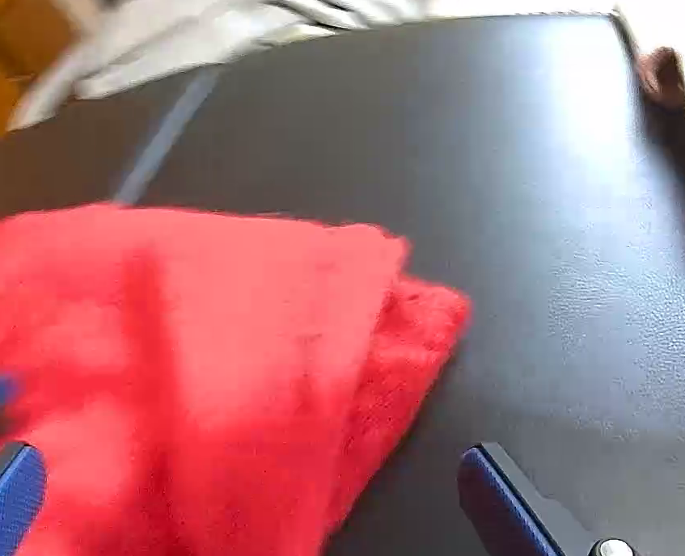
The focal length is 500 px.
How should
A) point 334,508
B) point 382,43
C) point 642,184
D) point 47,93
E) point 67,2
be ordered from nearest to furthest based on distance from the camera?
point 334,508 → point 642,184 → point 382,43 → point 47,93 → point 67,2

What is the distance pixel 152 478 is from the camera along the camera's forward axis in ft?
0.582

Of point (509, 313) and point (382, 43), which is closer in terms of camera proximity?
point (509, 313)

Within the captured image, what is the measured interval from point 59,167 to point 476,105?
451 mm

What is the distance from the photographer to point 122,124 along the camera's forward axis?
485 millimetres

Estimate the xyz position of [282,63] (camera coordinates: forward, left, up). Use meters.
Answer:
(0.426, 0.048, 0.197)

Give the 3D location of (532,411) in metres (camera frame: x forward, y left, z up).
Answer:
(0.182, -0.076, -0.051)

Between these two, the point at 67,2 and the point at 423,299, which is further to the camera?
the point at 67,2

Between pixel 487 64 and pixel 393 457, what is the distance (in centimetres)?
26.8

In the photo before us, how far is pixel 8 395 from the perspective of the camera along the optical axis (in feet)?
0.678

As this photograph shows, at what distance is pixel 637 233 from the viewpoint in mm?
208

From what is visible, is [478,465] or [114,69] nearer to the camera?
[478,465]

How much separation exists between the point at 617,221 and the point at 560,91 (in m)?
0.109

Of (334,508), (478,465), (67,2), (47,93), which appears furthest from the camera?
(67,2)

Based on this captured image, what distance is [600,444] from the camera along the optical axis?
0.537ft

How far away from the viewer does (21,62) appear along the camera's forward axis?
1155 mm

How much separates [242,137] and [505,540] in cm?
34.0

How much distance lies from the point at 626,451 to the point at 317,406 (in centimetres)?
12.1

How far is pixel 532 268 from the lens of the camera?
0.219 metres

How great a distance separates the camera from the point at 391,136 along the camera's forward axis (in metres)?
0.306

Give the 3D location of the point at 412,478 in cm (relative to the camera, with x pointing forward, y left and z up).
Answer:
(18.2, -2.9, -7.7)

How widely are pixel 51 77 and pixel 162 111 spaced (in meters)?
0.596

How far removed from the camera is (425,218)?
0.845ft
